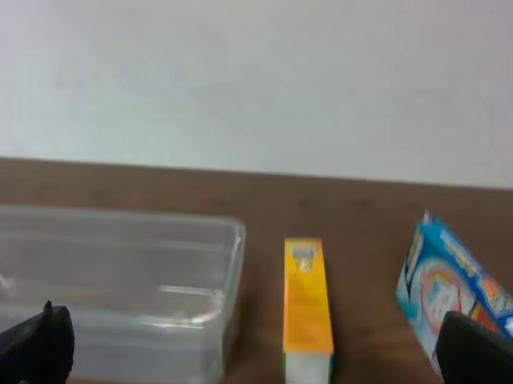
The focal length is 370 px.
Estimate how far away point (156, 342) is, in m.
0.281
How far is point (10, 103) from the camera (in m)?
0.645
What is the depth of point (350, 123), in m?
0.574
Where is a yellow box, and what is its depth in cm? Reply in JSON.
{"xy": [308, 308], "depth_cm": 32.9}
